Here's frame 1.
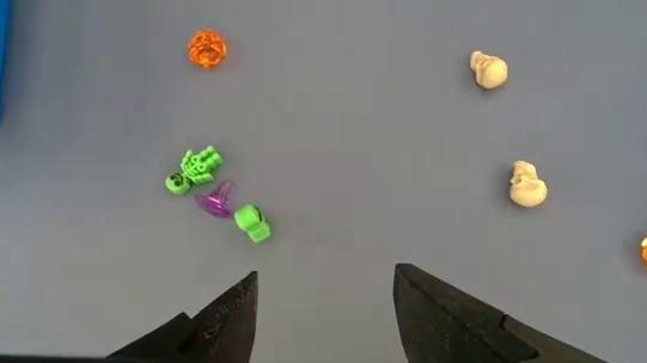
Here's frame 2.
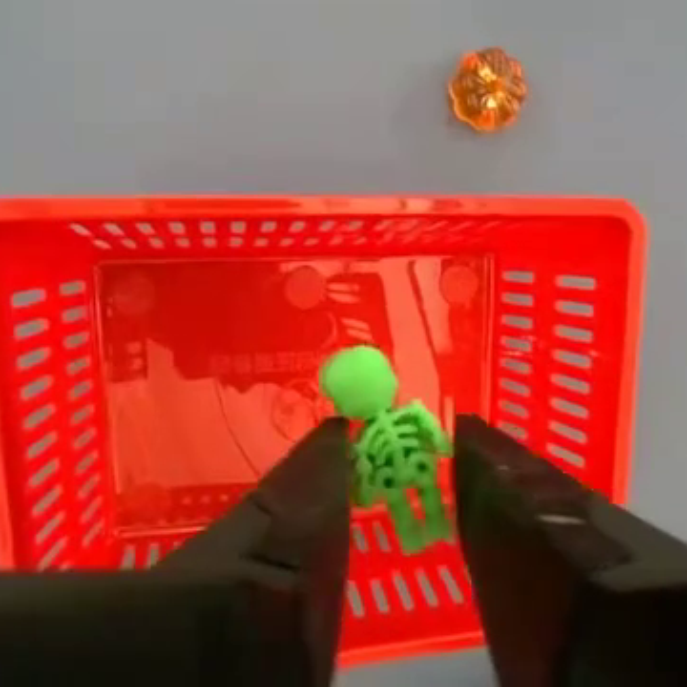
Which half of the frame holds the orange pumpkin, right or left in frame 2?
right
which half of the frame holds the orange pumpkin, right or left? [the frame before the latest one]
left
